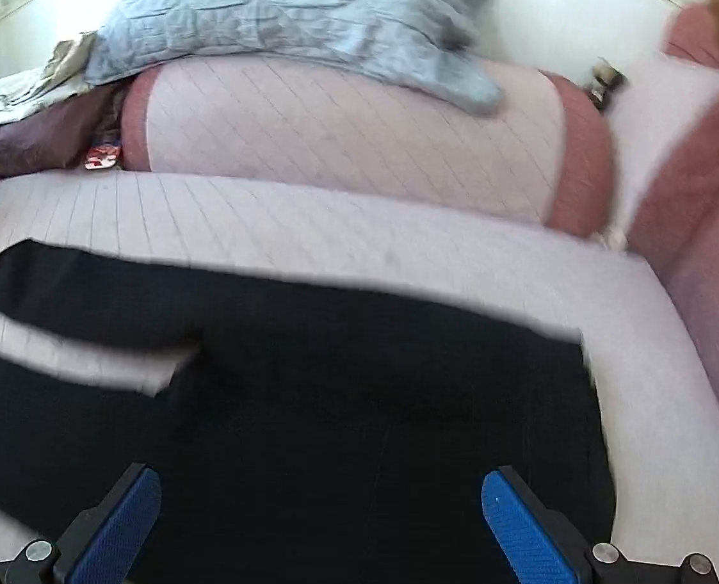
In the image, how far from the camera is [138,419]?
190 millimetres

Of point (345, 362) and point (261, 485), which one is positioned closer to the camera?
point (261, 485)

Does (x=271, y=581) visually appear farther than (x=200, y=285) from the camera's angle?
No

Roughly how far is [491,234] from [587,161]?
7.81 inches

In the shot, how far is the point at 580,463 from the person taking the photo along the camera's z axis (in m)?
0.195

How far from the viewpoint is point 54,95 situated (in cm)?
48.9

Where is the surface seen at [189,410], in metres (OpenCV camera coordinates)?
(-0.096, 0.065, 0.200)

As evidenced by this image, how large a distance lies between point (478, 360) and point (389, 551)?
0.126 meters

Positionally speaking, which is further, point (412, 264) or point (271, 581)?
point (412, 264)

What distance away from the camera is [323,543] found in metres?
0.152

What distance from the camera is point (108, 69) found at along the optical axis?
1.697 feet

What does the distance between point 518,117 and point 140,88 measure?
1.925ft

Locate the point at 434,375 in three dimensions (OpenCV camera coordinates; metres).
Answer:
(0.044, 0.048, 0.225)

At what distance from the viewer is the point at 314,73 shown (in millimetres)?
485

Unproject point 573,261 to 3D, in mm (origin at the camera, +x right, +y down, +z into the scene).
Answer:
(252, -44, 416)

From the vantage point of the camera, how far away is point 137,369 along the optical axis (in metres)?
0.223

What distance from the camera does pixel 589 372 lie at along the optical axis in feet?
0.859

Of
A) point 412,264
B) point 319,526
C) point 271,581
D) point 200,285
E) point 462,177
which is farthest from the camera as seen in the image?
point 462,177

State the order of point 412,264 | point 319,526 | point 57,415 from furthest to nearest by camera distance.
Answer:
1. point 412,264
2. point 57,415
3. point 319,526

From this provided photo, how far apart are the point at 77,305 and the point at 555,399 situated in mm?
364

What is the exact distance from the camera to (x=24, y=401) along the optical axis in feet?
0.600

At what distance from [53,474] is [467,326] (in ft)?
0.888

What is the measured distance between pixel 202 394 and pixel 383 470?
0.111 meters
